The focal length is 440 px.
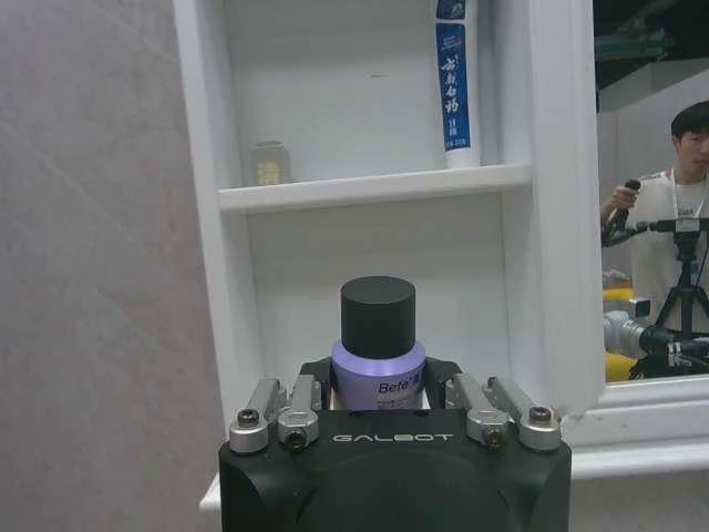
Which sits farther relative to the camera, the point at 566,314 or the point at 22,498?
the point at 22,498

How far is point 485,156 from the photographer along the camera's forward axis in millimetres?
378

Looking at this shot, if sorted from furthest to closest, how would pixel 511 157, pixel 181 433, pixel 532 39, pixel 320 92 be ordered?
pixel 181 433 → pixel 320 92 → pixel 511 157 → pixel 532 39

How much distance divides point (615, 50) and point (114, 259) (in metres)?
0.468

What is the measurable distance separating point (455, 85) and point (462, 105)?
17mm

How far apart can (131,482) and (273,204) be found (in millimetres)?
342

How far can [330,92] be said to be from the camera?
39.0cm

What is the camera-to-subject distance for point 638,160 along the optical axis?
0.340 m

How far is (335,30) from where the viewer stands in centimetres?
38.5

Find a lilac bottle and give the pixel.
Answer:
(379, 371)

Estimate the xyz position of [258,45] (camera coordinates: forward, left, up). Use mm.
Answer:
(386, 86, 200)

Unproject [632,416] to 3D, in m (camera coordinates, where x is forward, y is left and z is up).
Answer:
(0.337, -0.214, -0.112)

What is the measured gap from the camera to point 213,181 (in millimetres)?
316

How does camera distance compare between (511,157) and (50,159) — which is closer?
(511,157)

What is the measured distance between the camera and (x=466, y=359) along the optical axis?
1.363ft

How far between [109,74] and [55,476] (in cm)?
40.5

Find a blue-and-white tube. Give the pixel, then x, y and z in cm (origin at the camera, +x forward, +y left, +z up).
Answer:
(453, 78), at (35.3, -7.9, 15.7)

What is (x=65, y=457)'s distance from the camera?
0.446m

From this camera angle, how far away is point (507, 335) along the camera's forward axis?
1.328 feet
